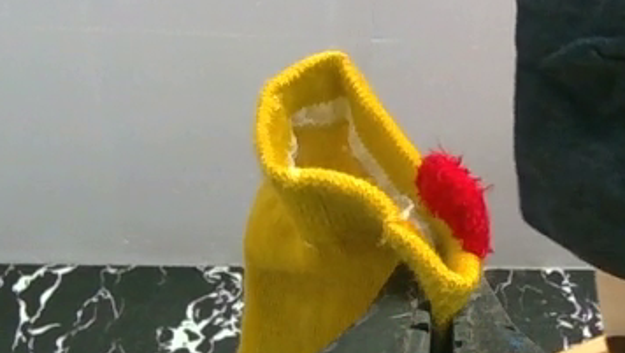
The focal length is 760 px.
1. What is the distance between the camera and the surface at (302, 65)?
Roughly 0.145 m
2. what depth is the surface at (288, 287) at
Roughly 0.147 m
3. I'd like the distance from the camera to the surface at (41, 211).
Roughly 0.727 m
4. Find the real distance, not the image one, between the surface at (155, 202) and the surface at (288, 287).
Roughly 0.587 m
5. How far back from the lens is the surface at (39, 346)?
Roughly 0.666 m
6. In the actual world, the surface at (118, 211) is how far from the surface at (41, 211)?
Roughly 0.066 m
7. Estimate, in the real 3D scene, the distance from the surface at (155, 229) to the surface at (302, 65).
Roughly 0.608 m
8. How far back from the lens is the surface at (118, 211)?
Roughly 0.724 m
